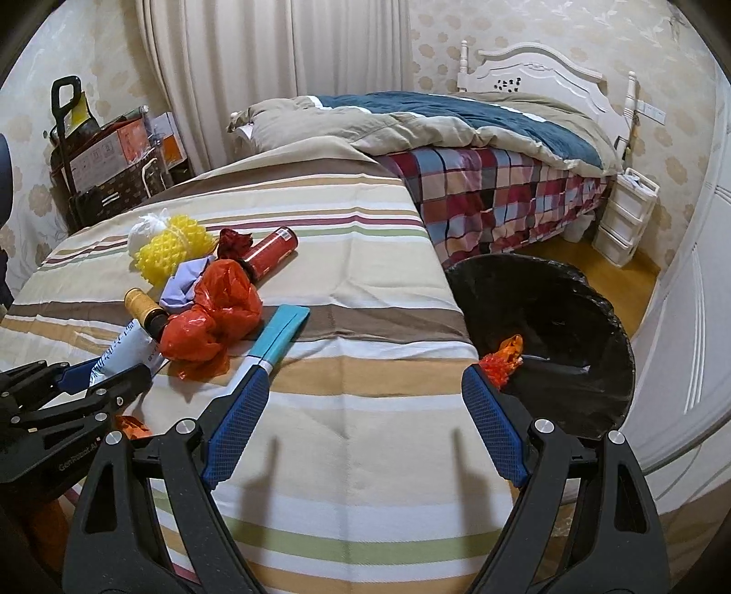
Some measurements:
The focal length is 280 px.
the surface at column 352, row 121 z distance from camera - 458 mm
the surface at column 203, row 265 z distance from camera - 200 mm
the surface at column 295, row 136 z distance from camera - 483 mm
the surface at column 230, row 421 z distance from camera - 73 mm
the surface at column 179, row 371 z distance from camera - 139 mm
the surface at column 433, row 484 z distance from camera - 104 mm
